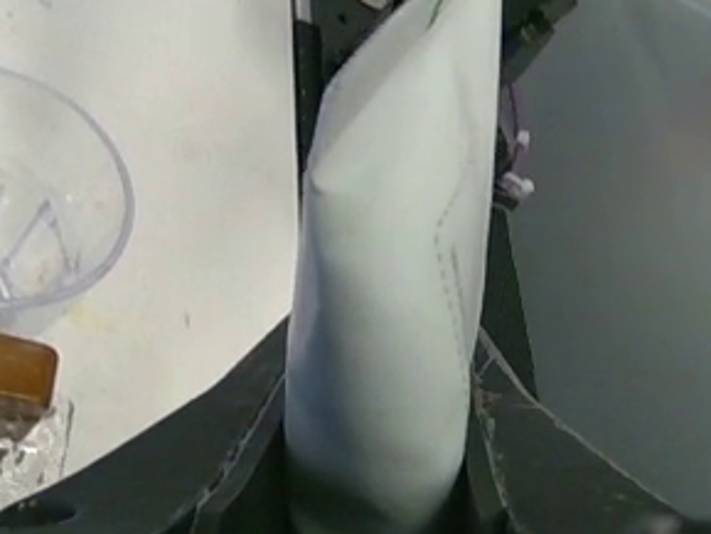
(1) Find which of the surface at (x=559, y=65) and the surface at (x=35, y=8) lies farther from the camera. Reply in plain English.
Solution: The surface at (x=559, y=65) sits farther back.
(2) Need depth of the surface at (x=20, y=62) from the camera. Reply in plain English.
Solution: Looks like 42.5 centimeters.
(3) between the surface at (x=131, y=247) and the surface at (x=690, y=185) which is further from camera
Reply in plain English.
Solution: The surface at (x=690, y=185), by depth.
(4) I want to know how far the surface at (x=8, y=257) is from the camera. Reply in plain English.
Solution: About 36.7 centimeters.
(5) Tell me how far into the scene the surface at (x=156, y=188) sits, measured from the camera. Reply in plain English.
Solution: The depth is 43.4 centimeters.
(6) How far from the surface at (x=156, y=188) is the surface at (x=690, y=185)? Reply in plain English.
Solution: Roughly 43.2 centimeters in a straight line.
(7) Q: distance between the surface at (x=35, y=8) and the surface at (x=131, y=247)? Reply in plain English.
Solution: I'd say 12.4 centimeters.
